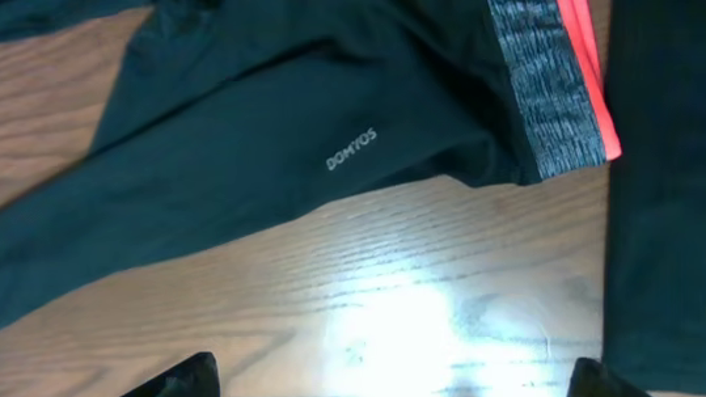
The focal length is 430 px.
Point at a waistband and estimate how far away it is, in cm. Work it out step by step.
Pixel: (544, 91)
Endpoints: (514, 90), (599, 70)
Size in the image = sqrt((599 - 514)^2 + (90 - 70)^2) = 87 px
Actual size: about 5.1 cm
Distance from the camera = focal length * actual size / size in the image = 430 * 5.1 / 87 = 25.2 cm
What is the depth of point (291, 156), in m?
0.30
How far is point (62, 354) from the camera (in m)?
0.40
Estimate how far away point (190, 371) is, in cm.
8.8
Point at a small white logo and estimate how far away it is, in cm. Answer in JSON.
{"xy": [350, 148], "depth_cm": 28.6}
